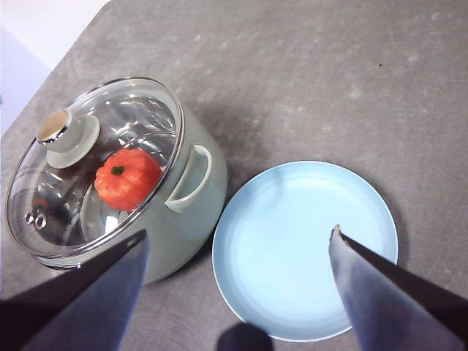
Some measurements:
Determine the 3D coordinates of the pumpkin in the camera frame, defined as x right, y up, z backward, and express them in m. -0.131, -0.001, -0.389
Give three numbers, x, y, z, in m: the position of the lid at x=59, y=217 relative to the camera, with axes x right, y up, z backward. -0.222, -0.053, -0.408
